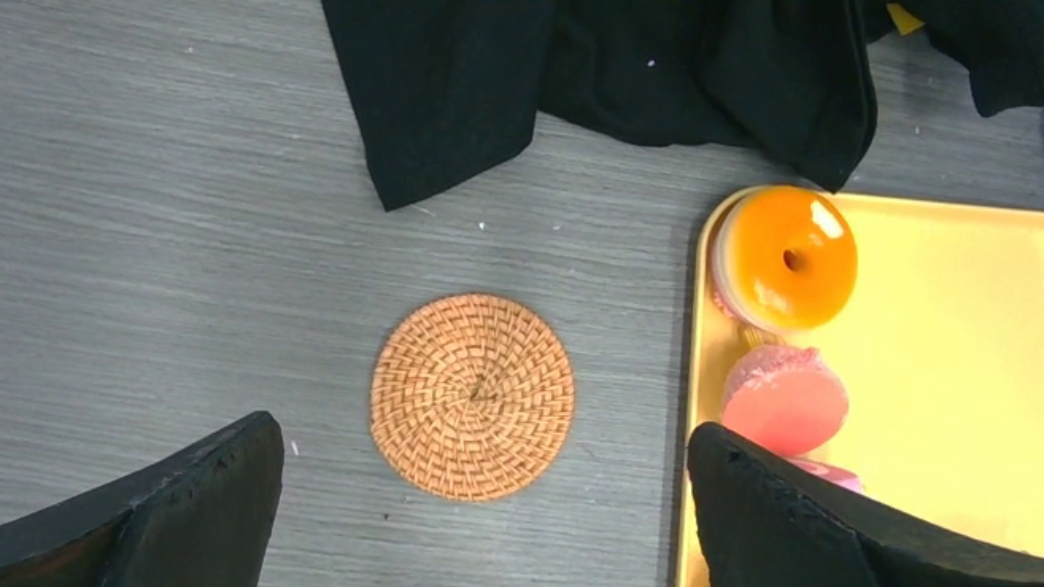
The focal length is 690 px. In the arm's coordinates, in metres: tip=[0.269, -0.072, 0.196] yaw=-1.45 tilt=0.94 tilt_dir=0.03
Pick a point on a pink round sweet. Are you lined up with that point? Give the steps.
Pink round sweet: pixel (785, 396)
Going straight down, the gripper lands at: (442, 412)
Error right in the picture ≈ 0.149 m
Error up in the picture ≈ 0.007 m
Picture right, in the arm's axes = (cos(yaw), sin(yaw)) = (cos(-1.45), sin(-1.45)) = (0.121, -0.993)
Picture up, in the arm's axes = (-sin(yaw), cos(yaw)) = (0.993, 0.121)
Move = error right · picture right + error up · picture up = 0.149 · (0.121, -0.993) + 0.007 · (0.993, 0.121) = (0.025, -0.147) m
Goal = tip + move = (0.269, -0.072) + (0.025, -0.147) = (0.294, -0.219) m
Distance to move = √(0.025² + (-0.147)²) = 0.149 m
Lined up (within 0.02 m)? 0.149 ≥ 0.02, so no
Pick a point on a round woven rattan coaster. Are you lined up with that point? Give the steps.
Round woven rattan coaster: pixel (471, 384)
Going straight down, the gripper lands at: (442, 412)
Error right in the picture ≈ 0.013 m
Error up in the picture ≈ 0.014 m
Picture right, in the arm's axes = (cos(yaw), sin(yaw)) = (cos(-1.45), sin(-1.45)) = (0.121, -0.993)
Picture up, in the arm's axes = (-sin(yaw), cos(yaw)) = (0.993, 0.121)
Move = error right · picture right + error up · picture up = 0.013 · (0.121, -0.993) + 0.014 · (0.993, 0.121) = (0.015, -0.011) m
Goal = tip + move = (0.269, -0.072) + (0.015, -0.011) = (0.284, -0.083) m
Distance to move = √(0.015² + (-0.011)²) = 0.019 m
Lined up (within 0.02 m)? 0.019 < 0.02, so yes
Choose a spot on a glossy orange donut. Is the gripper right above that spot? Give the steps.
Glossy orange donut: pixel (785, 245)
Going straight down, the gripper lands at: (442, 412)
Error right in the picture ≈ 0.154 m
Error up in the picture ≈ 0.076 m
Picture right, in the arm's axes = (cos(yaw), sin(yaw)) = (cos(-1.45), sin(-1.45)) = (0.121, -0.993)
Picture up, in the arm's axes = (-sin(yaw), cos(yaw)) = (0.993, 0.121)
Move = error right · picture right + error up · picture up = 0.154 · (0.121, -0.993) + 0.076 · (0.993, 0.121) = (0.094, -0.144) m
Goal = tip + move = (0.269, -0.072) + (0.094, -0.144) = (0.363, -0.216) m
Distance to move = √(0.094² + (-0.144)²) = 0.172 m
Lined up (within 0.02 m)? 0.172 ≥ 0.02, so no
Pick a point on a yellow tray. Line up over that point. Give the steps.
Yellow tray: pixel (962, 344)
Going straight down, the gripper lands at: (442, 412)
Error right in the picture ≈ 0.268 m
Error up in the picture ≈ 0.033 m
Picture right, in the arm's axes = (cos(yaw), sin(yaw)) = (cos(-1.45), sin(-1.45)) = (0.121, -0.993)
Picture up, in the arm's axes = (-sin(yaw), cos(yaw)) = (0.993, 0.121)
Move = error right · picture right + error up · picture up = 0.268 · (0.121, -0.993) + 0.033 · (0.993, 0.121) = (0.065, -0.262) m
Goal = tip + move = (0.269, -0.072) + (0.065, -0.262) = (0.334, -0.334) m
Distance to move = √(0.065² + (-0.262)²) = 0.270 m
Lined up before moving (within 0.02 m)? 0.270 ≥ 0.02, so no
